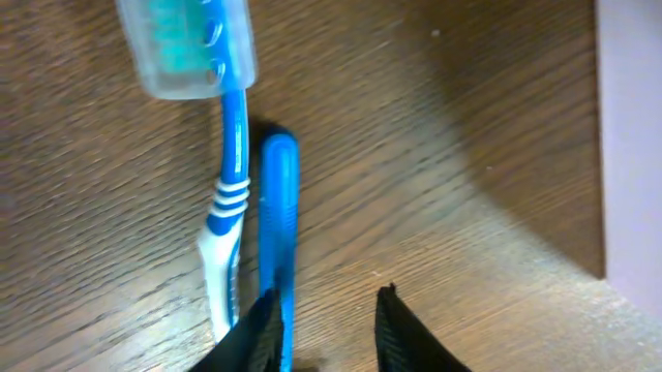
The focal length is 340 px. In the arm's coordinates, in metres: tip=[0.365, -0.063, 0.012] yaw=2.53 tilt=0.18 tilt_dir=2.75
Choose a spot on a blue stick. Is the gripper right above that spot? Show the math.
Blue stick: at (279, 207)
Spot straight below the gripper: (318, 257)
Error right in the image: about -0.011 m
Error up in the image: about 0.025 m
Image right, in the arm's axes = (cos(yaw), sin(yaw)) = (cos(2.53), sin(2.53)) = (-0.819, 0.574)
Image up, in the arm's axes = (-sin(yaw), cos(yaw)) = (-0.574, -0.819)
Move = error right * image right + error up * image up = -0.011 * (-0.819, 0.574) + 0.025 * (-0.574, -0.819) = (-0.005, -0.027) m
Target = tip + move = (0.365, -0.063) + (-0.005, -0.027) = (0.360, -0.090) m
Length of the move = sqrt((-0.005)^2 + (-0.027)^2) = 0.027 m
Lined up (within 0.02 m)? 0.027 >= 0.02, so no
